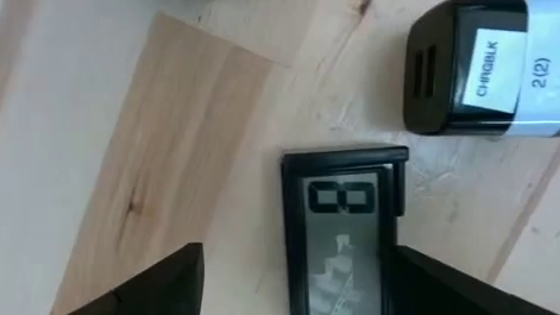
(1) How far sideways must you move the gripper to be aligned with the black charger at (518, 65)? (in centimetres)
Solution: 4.7 centimetres right
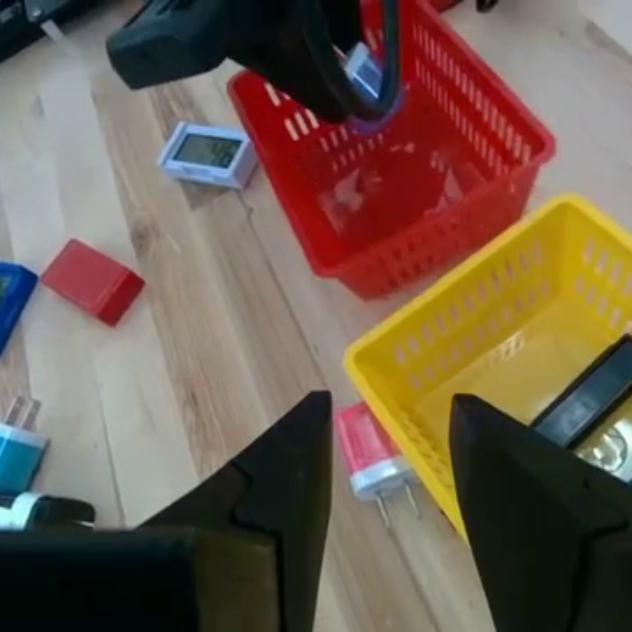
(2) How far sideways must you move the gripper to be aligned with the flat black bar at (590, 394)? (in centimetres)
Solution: 8.3 centimetres right
